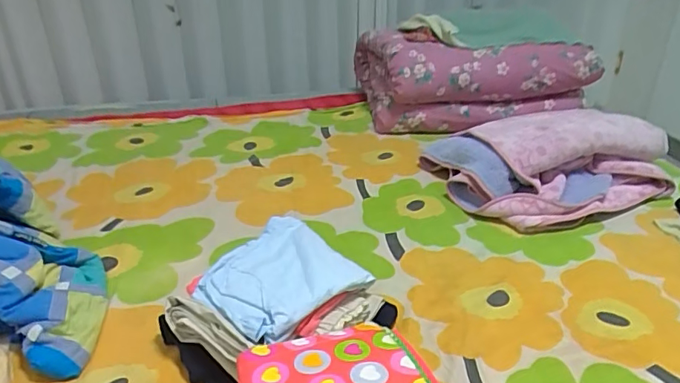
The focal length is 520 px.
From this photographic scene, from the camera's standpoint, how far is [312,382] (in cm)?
61.4

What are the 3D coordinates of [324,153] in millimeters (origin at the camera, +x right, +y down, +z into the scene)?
(-46, -110, 1502)

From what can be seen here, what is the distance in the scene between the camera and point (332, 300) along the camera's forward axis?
81.2cm

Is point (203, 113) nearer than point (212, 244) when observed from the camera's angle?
No

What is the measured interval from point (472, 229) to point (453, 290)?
203 mm

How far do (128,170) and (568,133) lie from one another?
1115 millimetres

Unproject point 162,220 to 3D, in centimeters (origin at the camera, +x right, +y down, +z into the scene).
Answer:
(-40.8, 6.8, 119.9)

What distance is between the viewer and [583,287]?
0.925 meters

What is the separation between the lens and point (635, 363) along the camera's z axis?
2.587 ft

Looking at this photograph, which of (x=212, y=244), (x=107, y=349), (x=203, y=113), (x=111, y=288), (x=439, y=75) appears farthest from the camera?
(x=203, y=113)

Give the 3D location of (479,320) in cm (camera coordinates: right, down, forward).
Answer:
(23.8, 21.9, 88.2)

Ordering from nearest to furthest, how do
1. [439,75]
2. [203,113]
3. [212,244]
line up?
[212,244], [439,75], [203,113]

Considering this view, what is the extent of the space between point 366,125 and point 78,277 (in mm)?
898

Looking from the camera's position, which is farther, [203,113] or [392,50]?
[203,113]

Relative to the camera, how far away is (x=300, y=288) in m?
0.802

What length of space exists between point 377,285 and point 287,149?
712 millimetres

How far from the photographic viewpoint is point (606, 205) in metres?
1.127

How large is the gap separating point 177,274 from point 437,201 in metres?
0.591

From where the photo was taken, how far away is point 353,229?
3.767ft

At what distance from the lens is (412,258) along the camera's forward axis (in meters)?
1.029

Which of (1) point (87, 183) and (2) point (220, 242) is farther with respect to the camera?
(1) point (87, 183)

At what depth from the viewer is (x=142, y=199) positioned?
1.318m

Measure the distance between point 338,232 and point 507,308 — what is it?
395mm
